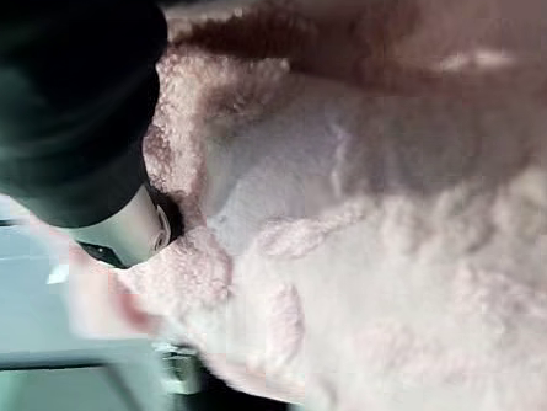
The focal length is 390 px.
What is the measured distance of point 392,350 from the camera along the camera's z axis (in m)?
0.145

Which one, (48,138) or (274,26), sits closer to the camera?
(48,138)

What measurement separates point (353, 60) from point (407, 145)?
3.4 centimetres

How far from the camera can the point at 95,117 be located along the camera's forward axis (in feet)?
0.249

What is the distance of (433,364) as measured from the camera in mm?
146

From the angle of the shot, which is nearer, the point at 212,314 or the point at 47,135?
the point at 47,135

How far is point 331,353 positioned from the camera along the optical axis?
148mm

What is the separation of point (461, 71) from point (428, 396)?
0.113 m

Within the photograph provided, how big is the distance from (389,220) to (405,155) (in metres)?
0.021

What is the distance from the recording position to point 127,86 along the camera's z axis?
0.079m

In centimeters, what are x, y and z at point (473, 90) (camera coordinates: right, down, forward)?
(6.2, -3.6, 13.6)

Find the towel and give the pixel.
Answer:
[398, 244]

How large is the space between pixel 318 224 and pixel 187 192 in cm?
4.6

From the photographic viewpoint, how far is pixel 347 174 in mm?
132

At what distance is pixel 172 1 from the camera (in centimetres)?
10.3

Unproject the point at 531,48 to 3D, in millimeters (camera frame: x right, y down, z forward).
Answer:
(77, -48, 134)

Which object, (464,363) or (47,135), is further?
(464,363)

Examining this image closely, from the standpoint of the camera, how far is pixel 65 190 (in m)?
0.087
